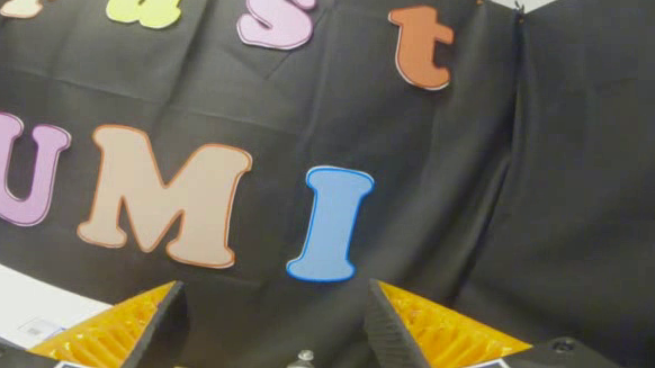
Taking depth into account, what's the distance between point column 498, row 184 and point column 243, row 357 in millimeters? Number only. 818
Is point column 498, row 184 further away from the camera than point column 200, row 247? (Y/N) Y
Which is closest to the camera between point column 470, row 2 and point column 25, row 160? point column 25, row 160
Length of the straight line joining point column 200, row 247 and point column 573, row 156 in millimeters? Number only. 894
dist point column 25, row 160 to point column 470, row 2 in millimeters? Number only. 1411
